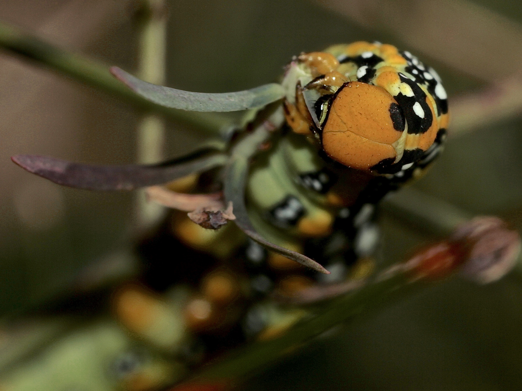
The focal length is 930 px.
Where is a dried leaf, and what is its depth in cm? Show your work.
Location: (116, 171)
Edge pixels: (14, 162), (225, 162)
Apparent span = 225 - 14 = 211 px
True span: about 1.4 cm
Distance from the camera = focal length * true span / apparent span = 930 * 1.4 / 211 = 6.2 cm
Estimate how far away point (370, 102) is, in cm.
5.5
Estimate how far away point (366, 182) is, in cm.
6.1
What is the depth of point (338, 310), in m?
0.064
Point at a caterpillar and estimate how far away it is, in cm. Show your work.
Location: (282, 185)
Edge pixels: (122, 301), (438, 76)
Apparent span = sqrt((438 - 122)^2 + (301 - 76)^2) = 388 px
True span: about 2.6 cm
Distance from the camera = focal length * true span / apparent span = 930 * 2.6 / 388 = 6.2 cm
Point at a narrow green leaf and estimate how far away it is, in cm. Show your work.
Location: (201, 98)
Edge pixels: (111, 71), (278, 99)
Apparent span = sqrt((278 - 111)^2 + (99 - 71)^2) = 169 px
True span: about 1.0 cm
Distance from the camera = focal length * true span / apparent span = 930 * 1.0 / 169 = 5.5 cm
